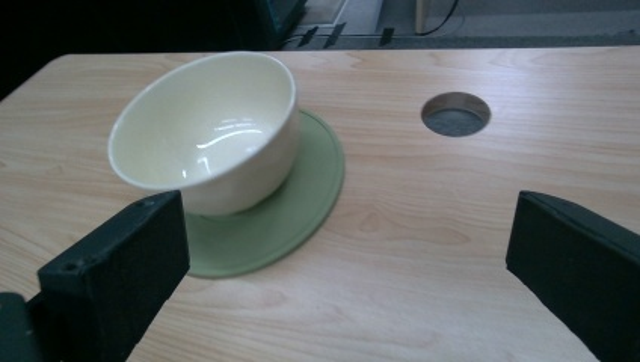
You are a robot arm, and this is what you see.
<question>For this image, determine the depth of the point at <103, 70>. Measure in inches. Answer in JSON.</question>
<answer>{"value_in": 17}</answer>
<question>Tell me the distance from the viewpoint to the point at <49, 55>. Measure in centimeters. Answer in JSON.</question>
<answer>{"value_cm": 96}</answer>
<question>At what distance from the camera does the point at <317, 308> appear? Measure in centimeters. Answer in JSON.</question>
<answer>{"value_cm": 18}</answer>
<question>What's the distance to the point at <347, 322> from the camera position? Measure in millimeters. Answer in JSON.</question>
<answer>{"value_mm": 176}</answer>
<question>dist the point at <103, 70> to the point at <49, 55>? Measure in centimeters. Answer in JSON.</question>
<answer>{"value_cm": 79}</answer>
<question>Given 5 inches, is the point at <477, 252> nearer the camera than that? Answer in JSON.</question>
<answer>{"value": false}</answer>
